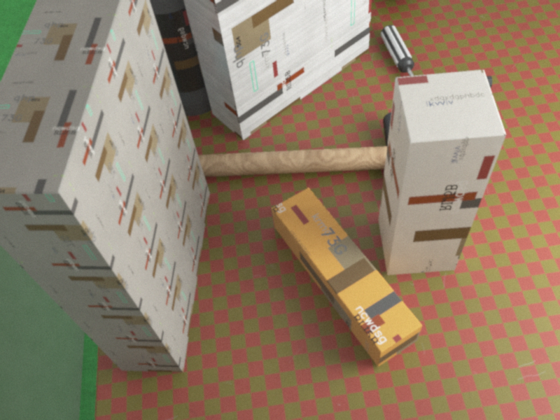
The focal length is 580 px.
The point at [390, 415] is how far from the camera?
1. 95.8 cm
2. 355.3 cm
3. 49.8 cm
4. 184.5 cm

3. 49.8 cm

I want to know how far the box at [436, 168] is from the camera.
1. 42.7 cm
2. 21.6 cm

1. 42.7 cm

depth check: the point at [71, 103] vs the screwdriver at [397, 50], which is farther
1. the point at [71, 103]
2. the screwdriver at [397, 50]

2. the screwdriver at [397, 50]

